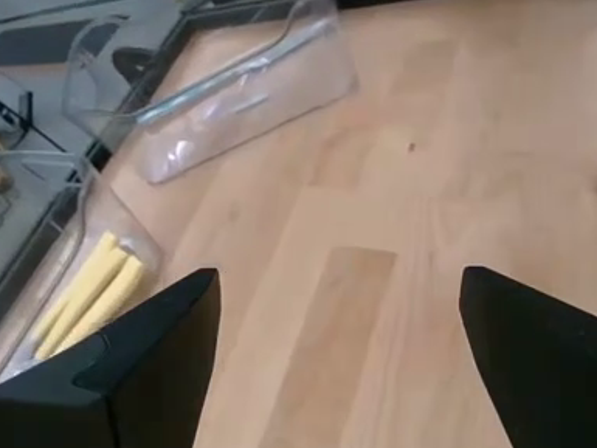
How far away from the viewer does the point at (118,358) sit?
0.066 m
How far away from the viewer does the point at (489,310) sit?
0.094 m
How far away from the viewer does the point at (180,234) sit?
0.433 m
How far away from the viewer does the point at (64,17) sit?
3.368 m
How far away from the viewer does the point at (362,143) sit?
0.407 m
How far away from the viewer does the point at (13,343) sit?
0.435 m
